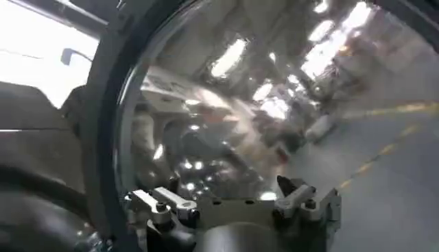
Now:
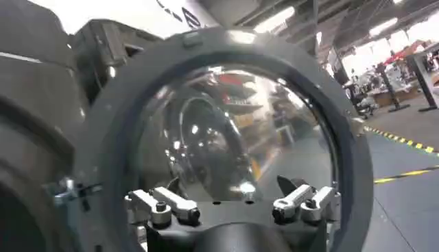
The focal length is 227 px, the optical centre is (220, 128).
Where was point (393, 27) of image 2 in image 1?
[330, 28]
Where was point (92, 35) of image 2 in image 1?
[77, 102]
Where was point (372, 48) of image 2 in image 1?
[322, 51]
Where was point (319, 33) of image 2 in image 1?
[272, 53]
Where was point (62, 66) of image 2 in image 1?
[58, 130]
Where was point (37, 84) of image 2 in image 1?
[40, 149]
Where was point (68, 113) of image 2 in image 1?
[76, 169]
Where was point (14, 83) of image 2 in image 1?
[19, 152]
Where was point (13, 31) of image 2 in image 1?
[7, 110]
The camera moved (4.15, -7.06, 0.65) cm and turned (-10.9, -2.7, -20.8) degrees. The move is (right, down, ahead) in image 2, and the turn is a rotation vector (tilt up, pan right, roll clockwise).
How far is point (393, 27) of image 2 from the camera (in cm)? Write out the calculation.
Same point in image 1: (330, 28)
Lens distortion: small
Corrected for the turn = (330, 28) rotated by (10.9, 2.7, 20.8) degrees = (395, 24)
Parallax in y = 24 − 27 = -3 px, too small to triangulate
Estimated depth ≈ 686.2 cm
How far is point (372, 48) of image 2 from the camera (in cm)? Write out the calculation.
Same point in image 1: (322, 51)
Lens distortion: small
Corrected for the turn = (322, 51) rotated by (10.9, 2.7, 20.8) degrees = (374, 46)
Parallax in x = 374 − 372 = 2 px, too small to triangulate
Estimated depth ≈ 707.4 cm
